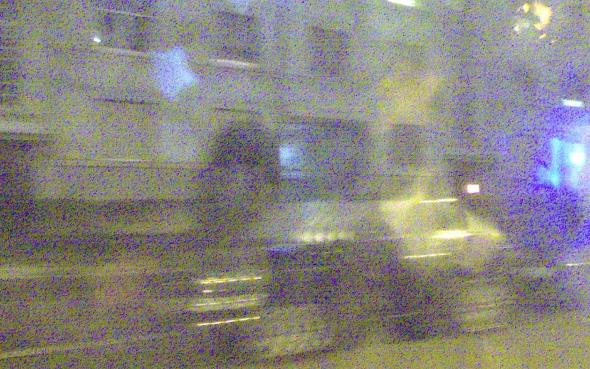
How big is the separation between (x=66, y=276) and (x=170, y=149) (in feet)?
30.1

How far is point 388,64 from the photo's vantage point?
76.7 feet

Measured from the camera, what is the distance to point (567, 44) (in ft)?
94.1

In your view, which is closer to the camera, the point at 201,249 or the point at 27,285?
the point at 27,285

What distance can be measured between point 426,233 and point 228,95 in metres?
14.2

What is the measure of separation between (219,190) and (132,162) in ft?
18.5

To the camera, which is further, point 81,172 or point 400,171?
point 400,171

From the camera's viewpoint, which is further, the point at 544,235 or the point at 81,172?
the point at 81,172

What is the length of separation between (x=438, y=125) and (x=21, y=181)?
1533 cm

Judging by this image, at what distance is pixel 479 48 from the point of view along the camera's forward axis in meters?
25.9

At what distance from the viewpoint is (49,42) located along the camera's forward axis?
55.4 feet

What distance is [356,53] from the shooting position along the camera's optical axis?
22299 millimetres

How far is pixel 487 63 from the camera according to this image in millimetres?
26040

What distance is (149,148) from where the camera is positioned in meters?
18.3

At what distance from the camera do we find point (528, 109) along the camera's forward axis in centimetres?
2724

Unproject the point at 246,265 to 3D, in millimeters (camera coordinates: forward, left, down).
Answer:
(5428, 425, 684)

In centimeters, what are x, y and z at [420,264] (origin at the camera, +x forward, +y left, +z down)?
(610, -123, 76)

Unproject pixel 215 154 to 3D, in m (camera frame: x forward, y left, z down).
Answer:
(13.46, 1.72, -0.64)

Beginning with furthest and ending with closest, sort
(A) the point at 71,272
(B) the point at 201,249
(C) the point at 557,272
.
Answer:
1. (B) the point at 201,249
2. (A) the point at 71,272
3. (C) the point at 557,272

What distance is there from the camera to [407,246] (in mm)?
6100

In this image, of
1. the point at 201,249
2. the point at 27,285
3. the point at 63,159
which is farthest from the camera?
the point at 63,159

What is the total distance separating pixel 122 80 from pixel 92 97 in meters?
1.01

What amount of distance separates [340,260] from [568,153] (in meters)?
26.7
